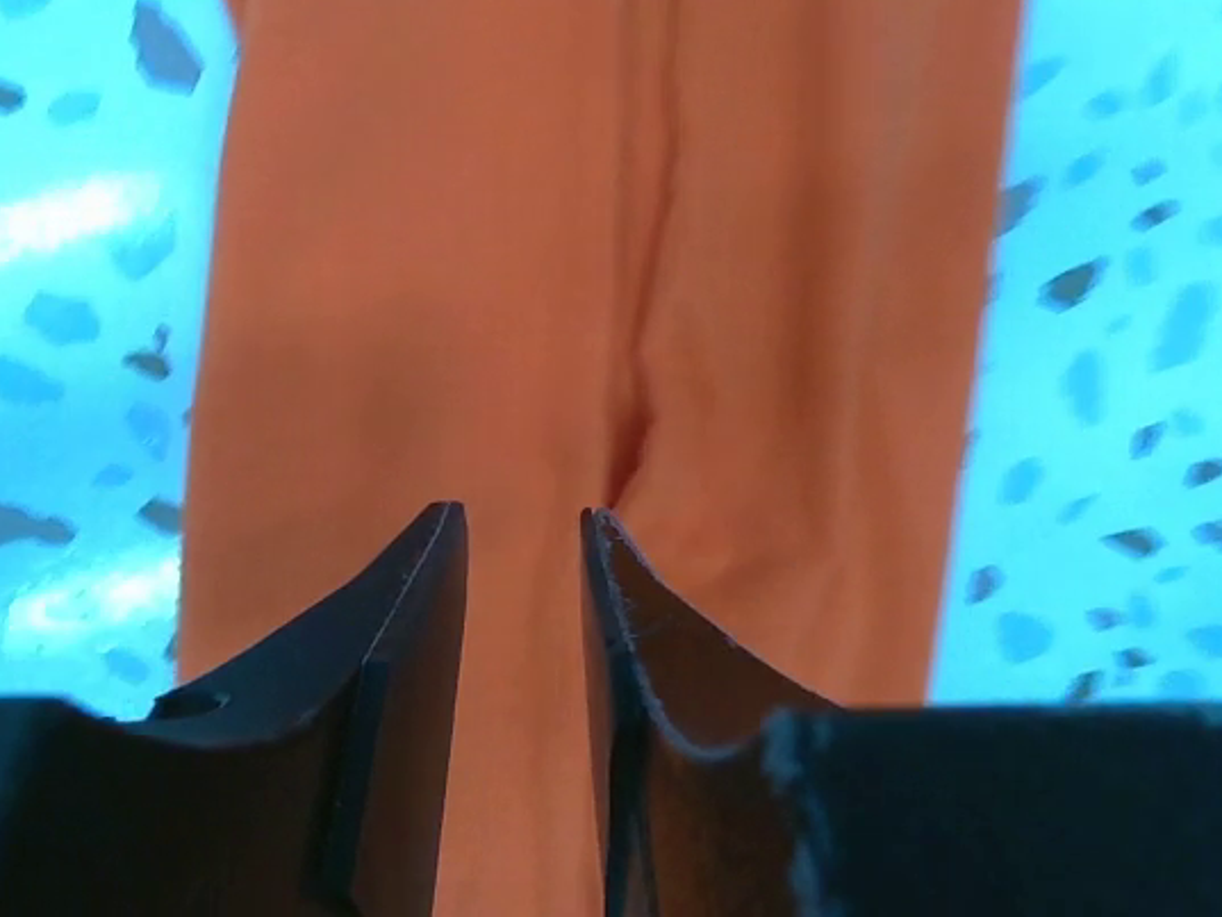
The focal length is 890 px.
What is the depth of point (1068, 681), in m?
0.26
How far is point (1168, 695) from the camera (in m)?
0.27
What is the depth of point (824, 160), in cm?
22.1
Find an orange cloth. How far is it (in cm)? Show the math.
Position in the image: (608, 205)
Edges: (202, 369), (971, 371)
Size in the image = √((971 − 202)² + (371 − 369)²) = 769 px
Actual size ≈ 19.5 cm
Distance from the camera = focal length × actual size ÷ size in the image = 890 × 19.5 ÷ 769 = 22.6 cm
